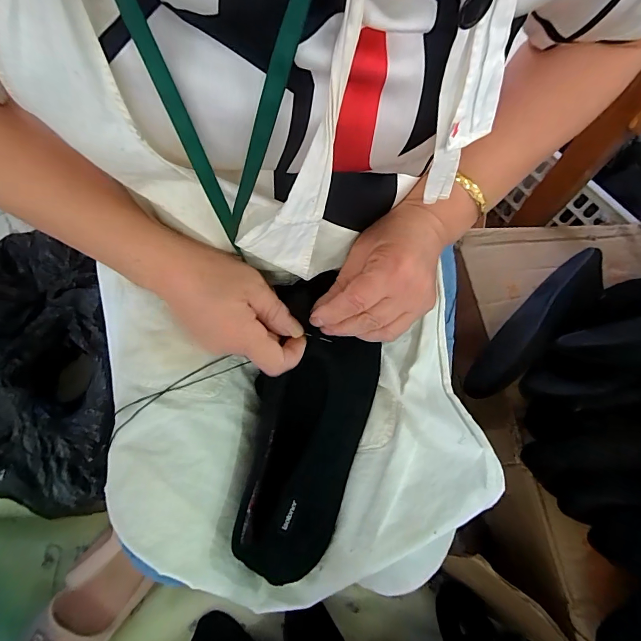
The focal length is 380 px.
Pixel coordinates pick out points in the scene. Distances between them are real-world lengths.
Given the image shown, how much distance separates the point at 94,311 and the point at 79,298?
0.039 m

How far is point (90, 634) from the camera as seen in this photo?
0.583m

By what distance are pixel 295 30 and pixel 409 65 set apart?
0.053 metres

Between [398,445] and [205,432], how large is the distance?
0.158 metres

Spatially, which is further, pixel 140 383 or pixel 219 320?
pixel 140 383

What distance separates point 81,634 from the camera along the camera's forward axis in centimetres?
57.7

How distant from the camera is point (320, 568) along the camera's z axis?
12.48 inches

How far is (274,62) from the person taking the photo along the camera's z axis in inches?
6.37

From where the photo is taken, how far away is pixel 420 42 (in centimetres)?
16.6

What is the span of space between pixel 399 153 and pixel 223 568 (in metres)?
0.314

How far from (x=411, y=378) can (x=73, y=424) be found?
0.395 m

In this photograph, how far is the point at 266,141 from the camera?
0.197 metres

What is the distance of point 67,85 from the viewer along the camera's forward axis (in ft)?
0.561

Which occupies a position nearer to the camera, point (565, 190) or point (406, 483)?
point (406, 483)

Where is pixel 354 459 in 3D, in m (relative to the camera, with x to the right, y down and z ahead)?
(0.029, 0.117, 0.322)

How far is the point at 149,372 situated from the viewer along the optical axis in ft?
1.067

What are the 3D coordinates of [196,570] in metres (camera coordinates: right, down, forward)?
(-0.089, 0.180, 0.274)

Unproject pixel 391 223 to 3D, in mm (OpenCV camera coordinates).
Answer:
(55, -76, 300)

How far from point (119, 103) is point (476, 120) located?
174 mm

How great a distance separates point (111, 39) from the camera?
0.163m

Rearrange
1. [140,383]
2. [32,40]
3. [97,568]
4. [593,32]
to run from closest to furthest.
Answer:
1. [32,40]
2. [593,32]
3. [140,383]
4. [97,568]

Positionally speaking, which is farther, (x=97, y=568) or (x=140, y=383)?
(x=97, y=568)

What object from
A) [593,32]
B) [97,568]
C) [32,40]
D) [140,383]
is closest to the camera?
[32,40]
